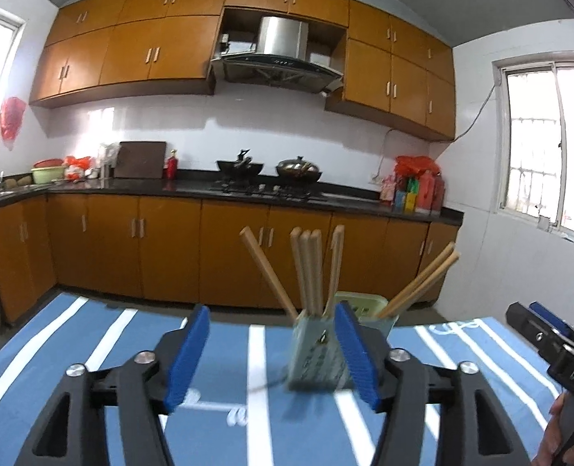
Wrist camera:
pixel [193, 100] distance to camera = 166 cm
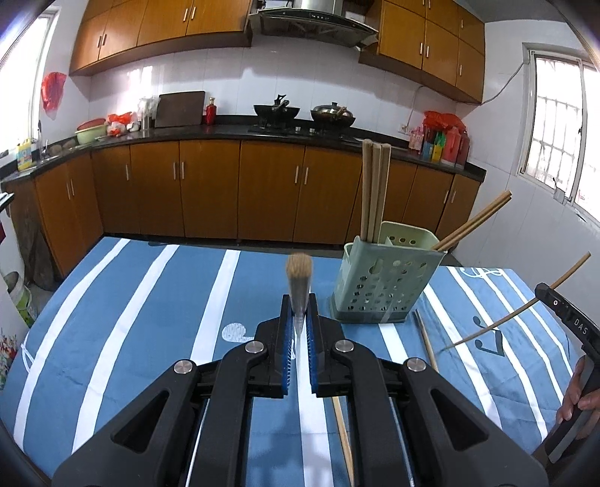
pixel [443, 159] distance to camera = 162 cm
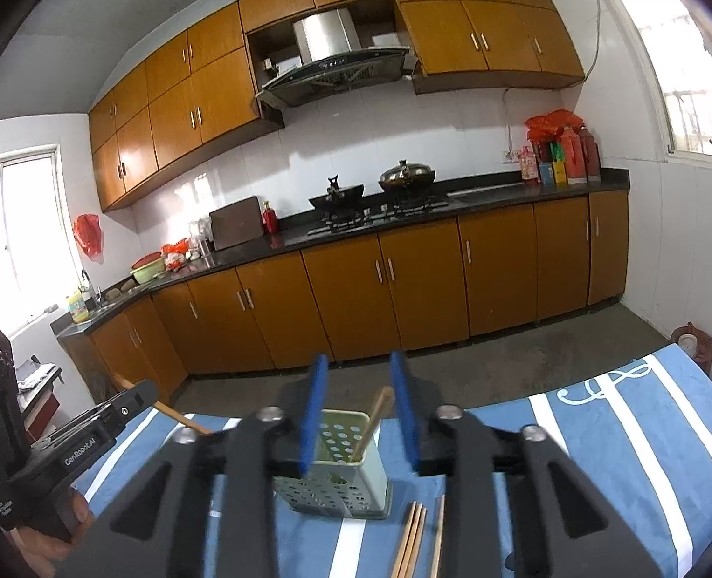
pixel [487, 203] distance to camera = 119 cm
